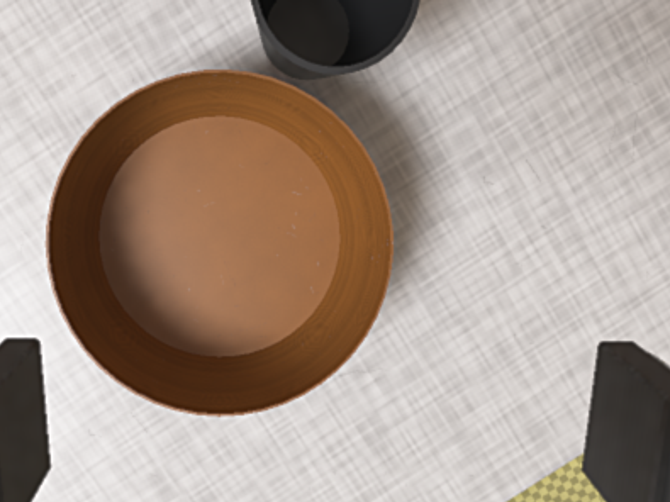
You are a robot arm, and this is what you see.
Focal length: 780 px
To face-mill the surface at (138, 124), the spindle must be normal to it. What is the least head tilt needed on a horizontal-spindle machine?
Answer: 17°.
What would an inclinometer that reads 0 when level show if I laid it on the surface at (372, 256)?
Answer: 81°.
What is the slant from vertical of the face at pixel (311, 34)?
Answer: 90°.
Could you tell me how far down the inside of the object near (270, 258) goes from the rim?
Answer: 3 inches.
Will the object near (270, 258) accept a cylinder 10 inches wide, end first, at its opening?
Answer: No.
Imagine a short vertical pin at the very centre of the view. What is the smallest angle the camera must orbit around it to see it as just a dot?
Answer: 10°.
